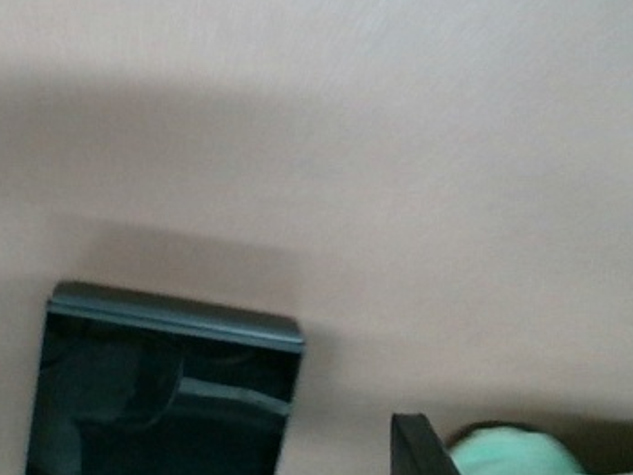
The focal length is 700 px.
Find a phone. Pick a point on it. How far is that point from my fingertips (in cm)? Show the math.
Where the fingertips would meet: at (184, 430), depth ~ 16.4 cm
Phone: at (158, 452), depth ~ 19.1 cm
Forward = object depth - fingertip depth = 19.1 - 16.4 = 2.7 cm
Right of the fingertips ~ -0.9 cm
Down from the fingertips ~ 1.6 cm
Total distance = sqrt(forward**2 + right**2 + down**2) = sqrt(2.7**2 + (-0.9)**2 + 1.6**2) = 3.3 cm
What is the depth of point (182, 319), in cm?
18.7
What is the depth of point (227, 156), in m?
0.194
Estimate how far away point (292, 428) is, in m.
0.208
